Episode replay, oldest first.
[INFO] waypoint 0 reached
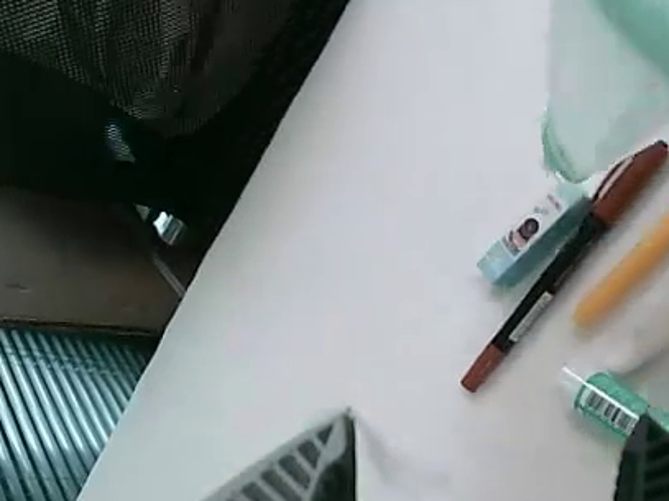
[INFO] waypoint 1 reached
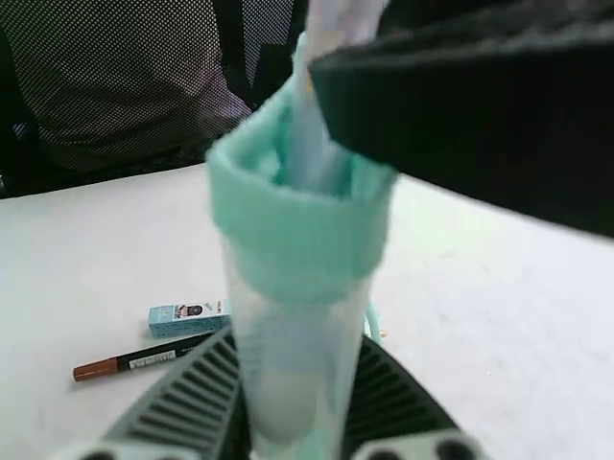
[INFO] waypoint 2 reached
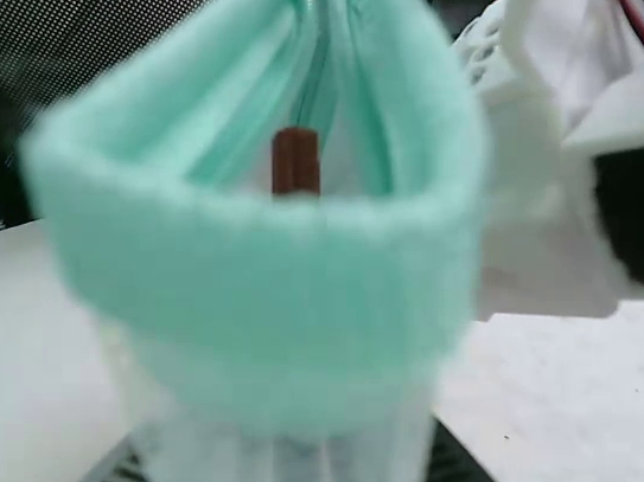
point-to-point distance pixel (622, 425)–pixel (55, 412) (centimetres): 29
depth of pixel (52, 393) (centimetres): 30
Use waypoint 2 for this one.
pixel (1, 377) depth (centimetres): 31
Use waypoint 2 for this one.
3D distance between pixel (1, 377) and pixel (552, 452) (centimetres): 30
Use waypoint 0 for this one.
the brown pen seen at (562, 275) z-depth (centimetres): 33
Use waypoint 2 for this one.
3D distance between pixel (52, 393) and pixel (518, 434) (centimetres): 25
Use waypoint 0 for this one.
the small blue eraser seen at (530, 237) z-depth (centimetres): 34
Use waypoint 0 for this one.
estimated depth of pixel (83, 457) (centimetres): 102
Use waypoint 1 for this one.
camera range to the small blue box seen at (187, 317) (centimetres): 30
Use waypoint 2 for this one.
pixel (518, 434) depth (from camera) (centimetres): 25
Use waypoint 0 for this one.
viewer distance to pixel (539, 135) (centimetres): 37
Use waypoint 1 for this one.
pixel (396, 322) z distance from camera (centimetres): 32
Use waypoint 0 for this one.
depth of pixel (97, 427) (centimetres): 108
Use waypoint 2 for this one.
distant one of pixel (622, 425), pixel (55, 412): pixel (55, 412)
